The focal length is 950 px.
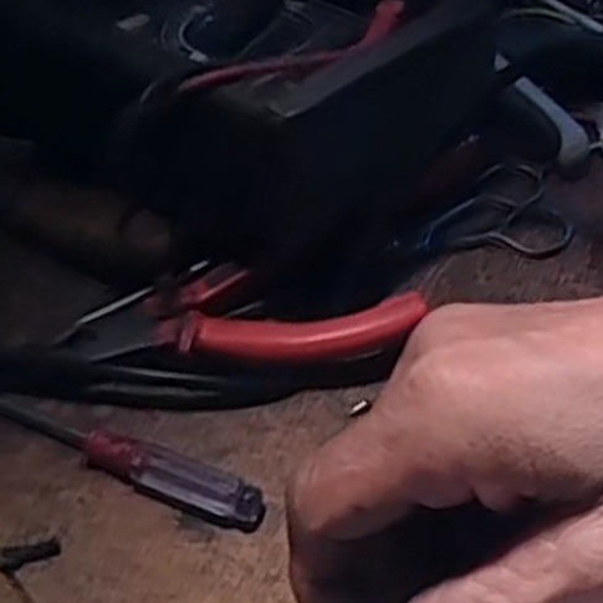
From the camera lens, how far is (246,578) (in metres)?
0.27

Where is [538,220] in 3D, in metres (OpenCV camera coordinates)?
(0.090, -0.031, 0.356)

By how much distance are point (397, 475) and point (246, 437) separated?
10.7 cm

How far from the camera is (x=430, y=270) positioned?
1.119ft

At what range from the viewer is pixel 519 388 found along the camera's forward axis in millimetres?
192

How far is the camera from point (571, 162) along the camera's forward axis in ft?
1.21

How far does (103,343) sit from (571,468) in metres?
0.17

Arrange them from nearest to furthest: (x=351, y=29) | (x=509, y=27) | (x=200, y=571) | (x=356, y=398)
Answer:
(x=200, y=571), (x=356, y=398), (x=351, y=29), (x=509, y=27)

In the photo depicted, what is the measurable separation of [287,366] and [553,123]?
0.15 meters

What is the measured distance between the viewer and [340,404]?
1.004ft

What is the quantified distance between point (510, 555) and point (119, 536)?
0.409 feet

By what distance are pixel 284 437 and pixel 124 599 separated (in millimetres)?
67

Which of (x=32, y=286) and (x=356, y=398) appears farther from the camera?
(x=32, y=286)

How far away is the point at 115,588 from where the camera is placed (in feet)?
0.88

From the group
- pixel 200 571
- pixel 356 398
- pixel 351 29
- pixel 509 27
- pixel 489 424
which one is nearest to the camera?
pixel 489 424

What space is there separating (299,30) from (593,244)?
0.13 meters

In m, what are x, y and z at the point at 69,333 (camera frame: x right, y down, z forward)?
(-0.075, 0.011, 0.321)

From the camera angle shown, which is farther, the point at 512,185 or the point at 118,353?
the point at 512,185

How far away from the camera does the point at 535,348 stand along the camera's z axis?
20.0 centimetres

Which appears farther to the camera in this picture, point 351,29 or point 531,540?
point 351,29

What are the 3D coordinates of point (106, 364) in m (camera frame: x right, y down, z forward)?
(-0.062, 0.021, 0.312)

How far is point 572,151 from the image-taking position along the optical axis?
1.209 ft

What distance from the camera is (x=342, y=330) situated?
304mm
